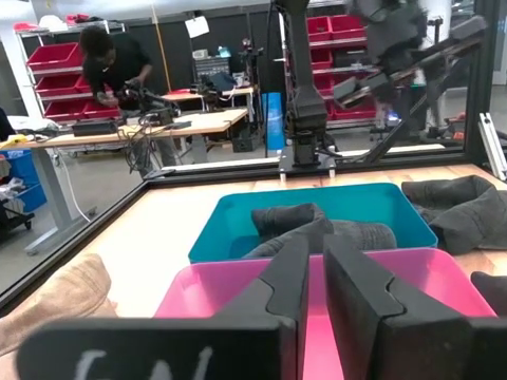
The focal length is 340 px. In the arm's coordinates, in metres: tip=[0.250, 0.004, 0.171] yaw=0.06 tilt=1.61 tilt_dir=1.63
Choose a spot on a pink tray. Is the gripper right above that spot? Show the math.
Pink tray: at (209, 283)
Where the gripper would land: below the image
Offset right in the image ≈ -0.099 m
Offset up in the image ≈ 0.205 m
Image right, in the arm's axes = (cos(yaw), sin(yaw)) = (cos(0.06), sin(0.06)) = (0.998, 0.060)
Image up, in the arm's axes = (-sin(yaw), cos(yaw)) = (-0.060, 0.998)
Move = offset right · image right + offset up · image up = -0.099 · (0.998, 0.060) + 0.205 · (-0.060, 0.998) = (-0.111, 0.199) m
Goal = tip + move = (0.250, 0.004) + (-0.111, 0.199) = (0.139, 0.203) m
Length of the move = √((-0.111)² + 0.199²) = 0.228 m
Lined up (within 0.02 m)? 0.228 ≥ 0.02, so no
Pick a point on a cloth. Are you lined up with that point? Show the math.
Cloth: at (479, 216)
Where the gripper would land: below the image
Offset right in the image ≈ 0.226 m
Offset up in the image ≈ 0.307 m
Image right, in the arm's axes = (cos(yaw), sin(yaw)) = (cos(0.06), sin(0.06)) = (0.998, 0.060)
Image up, in the arm's axes = (-sin(yaw), cos(yaw)) = (-0.060, 0.998)
Move = offset right · image right + offset up · image up = 0.226 · (0.998, 0.060) + 0.307 · (-0.060, 0.998) = (0.207, 0.320) m
Goal = tip + move = (0.250, 0.004) + (0.207, 0.320) = (0.457, 0.324) m
Length of the move = √(0.207² + 0.320²) = 0.381 m
Lined up (within 0.02 m)? 0.381 ≥ 0.02, so no
